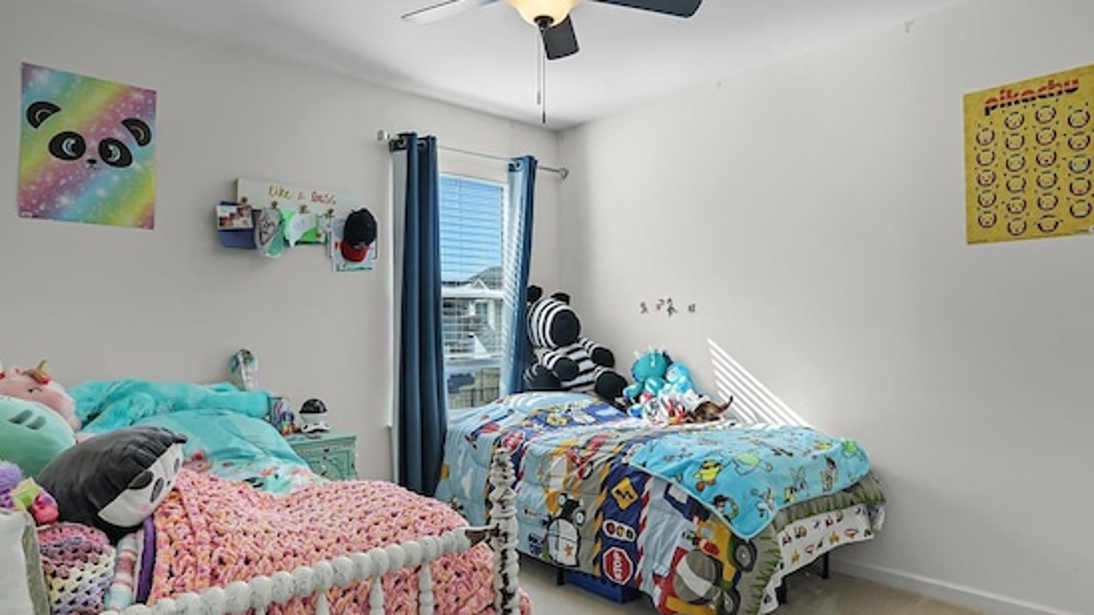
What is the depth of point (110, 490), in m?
1.307
